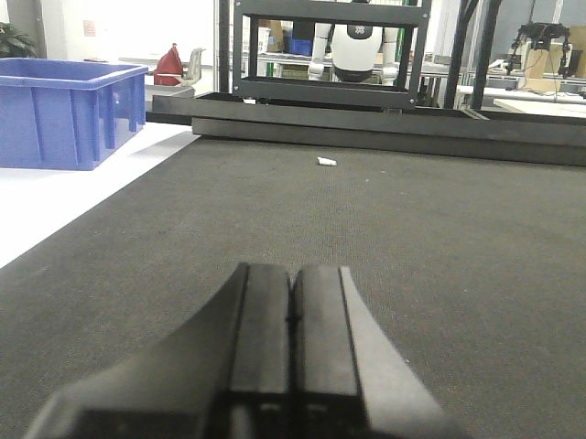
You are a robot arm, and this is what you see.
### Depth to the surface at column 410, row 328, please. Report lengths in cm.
That's 36.5 cm.

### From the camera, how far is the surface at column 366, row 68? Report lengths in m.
I'd estimate 2.557 m.

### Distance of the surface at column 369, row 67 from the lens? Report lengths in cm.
The camera is 256.2 cm from the surface at column 369, row 67.

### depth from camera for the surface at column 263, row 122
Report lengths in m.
Depth: 0.960 m.

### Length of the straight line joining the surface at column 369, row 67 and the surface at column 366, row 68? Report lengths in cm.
That's roughly 1.8 cm.

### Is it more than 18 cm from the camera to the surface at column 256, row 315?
No.

